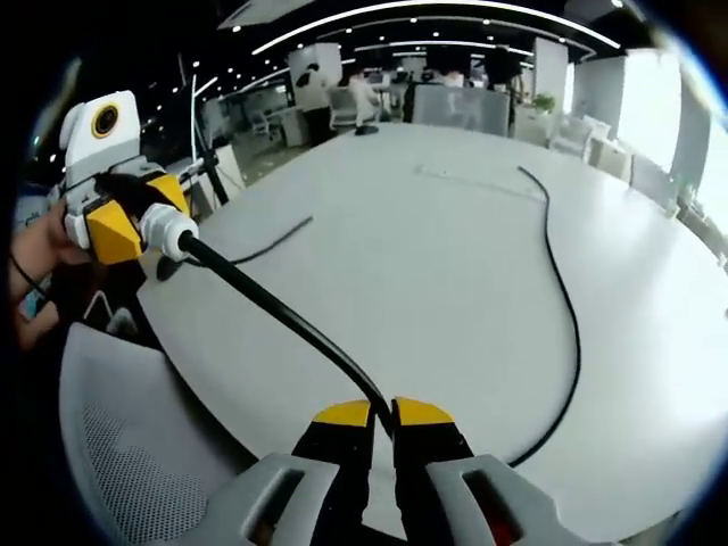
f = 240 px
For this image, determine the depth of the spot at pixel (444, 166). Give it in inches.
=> 21 in.
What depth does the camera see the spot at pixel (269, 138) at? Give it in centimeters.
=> 356 cm.
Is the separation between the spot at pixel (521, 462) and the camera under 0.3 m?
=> Yes.
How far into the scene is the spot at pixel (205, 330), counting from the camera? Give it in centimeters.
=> 27 cm.
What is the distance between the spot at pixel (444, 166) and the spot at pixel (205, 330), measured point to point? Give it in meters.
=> 0.60 m.
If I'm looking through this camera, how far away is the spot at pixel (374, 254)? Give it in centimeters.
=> 33 cm.
